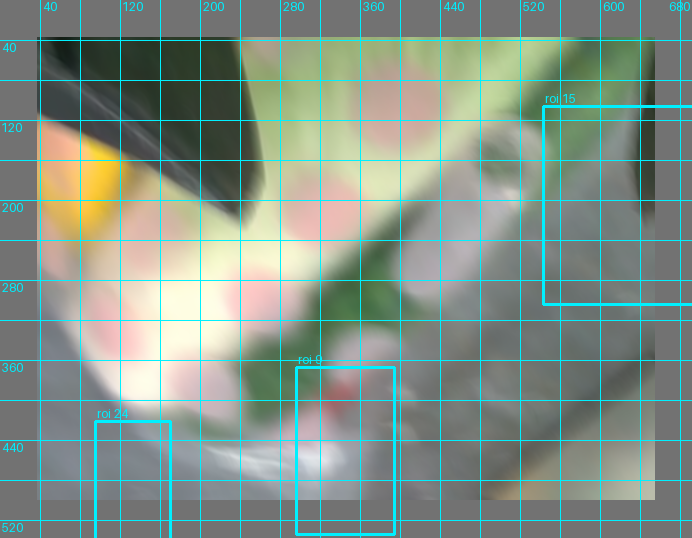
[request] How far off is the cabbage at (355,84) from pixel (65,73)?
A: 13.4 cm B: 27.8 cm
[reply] A
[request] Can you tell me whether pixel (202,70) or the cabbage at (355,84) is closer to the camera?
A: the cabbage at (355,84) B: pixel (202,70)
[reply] B
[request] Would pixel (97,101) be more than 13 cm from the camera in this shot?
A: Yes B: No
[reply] B
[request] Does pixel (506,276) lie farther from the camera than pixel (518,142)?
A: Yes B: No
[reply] A
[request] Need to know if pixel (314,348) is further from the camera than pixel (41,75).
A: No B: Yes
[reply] B
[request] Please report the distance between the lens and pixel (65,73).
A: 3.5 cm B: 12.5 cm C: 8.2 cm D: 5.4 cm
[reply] C
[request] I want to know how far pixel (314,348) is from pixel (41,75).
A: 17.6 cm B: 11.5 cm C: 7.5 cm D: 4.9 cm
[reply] A
